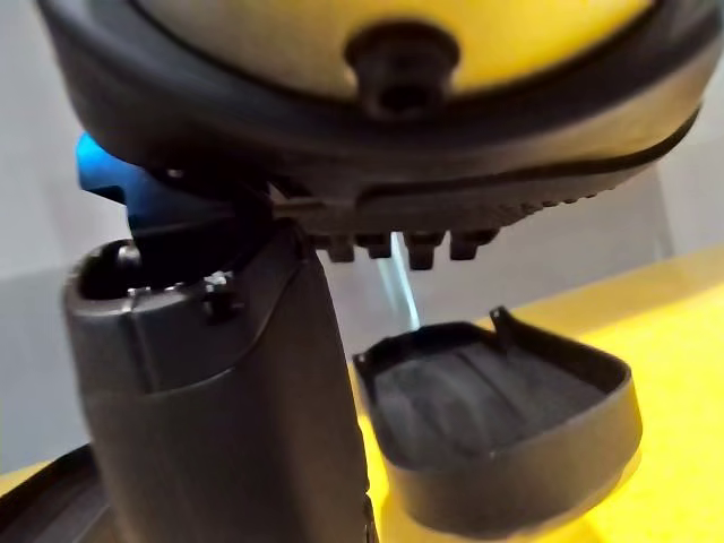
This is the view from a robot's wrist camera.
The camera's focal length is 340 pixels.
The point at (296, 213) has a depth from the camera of 7.2 centimetres.
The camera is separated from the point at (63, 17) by 4.3 centimetres.
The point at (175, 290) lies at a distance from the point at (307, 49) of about 3.5 centimetres.
